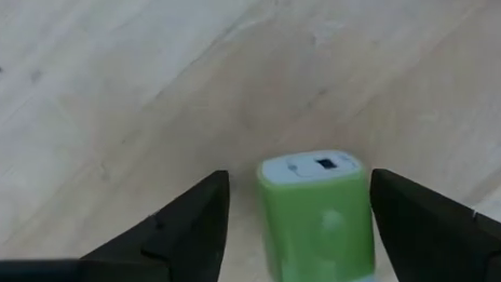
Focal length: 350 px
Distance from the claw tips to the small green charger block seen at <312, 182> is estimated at 2.6 cm.
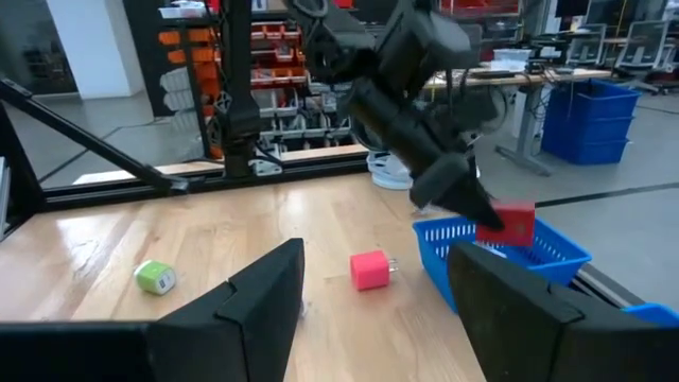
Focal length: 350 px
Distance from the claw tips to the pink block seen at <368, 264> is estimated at 28.9 cm.
